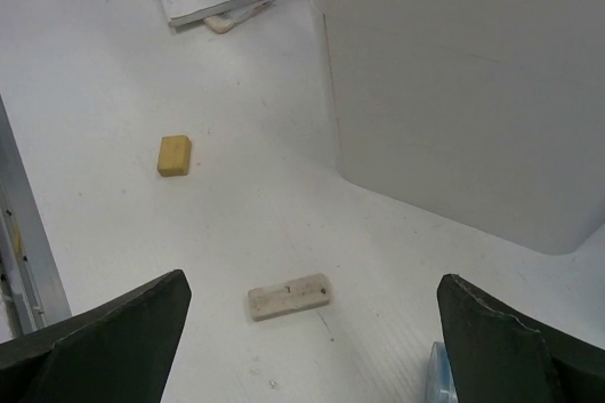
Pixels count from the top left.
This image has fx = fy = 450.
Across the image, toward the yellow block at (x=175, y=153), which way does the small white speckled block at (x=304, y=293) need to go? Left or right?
left
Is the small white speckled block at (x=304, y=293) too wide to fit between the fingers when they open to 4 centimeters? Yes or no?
no
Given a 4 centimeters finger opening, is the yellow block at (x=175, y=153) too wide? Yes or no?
no
